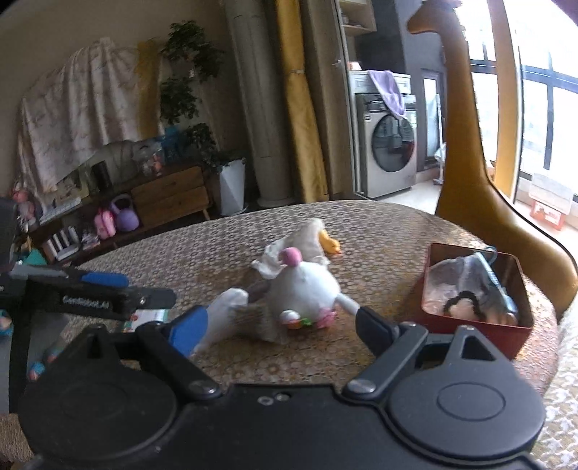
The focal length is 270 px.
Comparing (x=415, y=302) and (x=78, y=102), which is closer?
(x=415, y=302)

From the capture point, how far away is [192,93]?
1.568m

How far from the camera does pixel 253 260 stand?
1.898 feet

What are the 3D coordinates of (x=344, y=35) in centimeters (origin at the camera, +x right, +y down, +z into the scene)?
(37.6, -130.4, 125.3)

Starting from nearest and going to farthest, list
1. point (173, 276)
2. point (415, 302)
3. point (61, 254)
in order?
point (415, 302)
point (173, 276)
point (61, 254)

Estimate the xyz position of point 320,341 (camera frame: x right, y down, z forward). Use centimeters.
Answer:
(5.3, 13.6, 36.8)

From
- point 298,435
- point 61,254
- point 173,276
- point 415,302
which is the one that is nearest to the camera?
point 298,435

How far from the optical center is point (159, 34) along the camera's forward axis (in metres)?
1.308

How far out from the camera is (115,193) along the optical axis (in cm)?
154.8

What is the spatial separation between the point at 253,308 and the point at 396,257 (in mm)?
305

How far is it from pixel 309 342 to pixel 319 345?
0.016 m

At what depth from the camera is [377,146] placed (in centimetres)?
178.7

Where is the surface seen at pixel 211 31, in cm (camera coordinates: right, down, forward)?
(-50.3, -149.8, 138.2)

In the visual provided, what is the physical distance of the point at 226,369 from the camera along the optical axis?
0.346 metres

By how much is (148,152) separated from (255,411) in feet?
6.443

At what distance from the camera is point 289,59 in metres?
1.374

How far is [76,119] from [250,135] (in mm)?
1304

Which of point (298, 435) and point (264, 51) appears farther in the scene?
point (264, 51)

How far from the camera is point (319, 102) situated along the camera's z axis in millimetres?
1538

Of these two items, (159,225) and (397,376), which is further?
(159,225)

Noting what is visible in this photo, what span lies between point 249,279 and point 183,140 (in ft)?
5.309

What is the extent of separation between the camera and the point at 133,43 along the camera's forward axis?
1271mm

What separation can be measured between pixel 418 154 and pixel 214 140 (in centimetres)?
175.1
